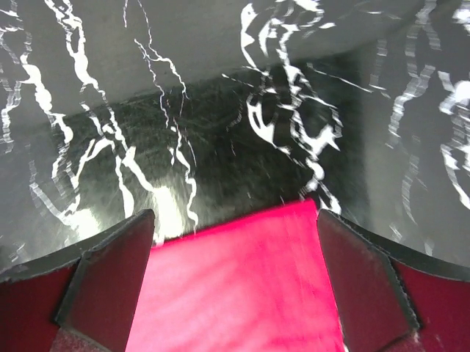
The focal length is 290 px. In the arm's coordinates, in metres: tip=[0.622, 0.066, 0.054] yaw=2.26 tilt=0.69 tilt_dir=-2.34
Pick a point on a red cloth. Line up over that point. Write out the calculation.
Red cloth: pixel (242, 285)
Spot straight below the gripper: (241, 197)
Error right in the picture ≈ 0.001 m
Error up in the picture ≈ -0.065 m
Picture right, in the arm's axes = (cos(yaw), sin(yaw)) = (cos(2.26), sin(2.26)) = (-0.636, 0.772)
Picture up, in the arm's axes = (-sin(yaw), cos(yaw)) = (-0.772, -0.636)
Move = error right * picture right + error up * picture up = 0.001 * (-0.636, 0.772) + (-0.065) * (-0.772, -0.636) = (0.050, 0.042) m
Goal = tip + move = (0.622, 0.066) + (0.050, 0.042) = (0.672, 0.108) m
Length of the move = sqrt(0.050^2 + 0.042^2) = 0.065 m
Lined up already (within 0.02 m)? 0.065 >= 0.02, so no
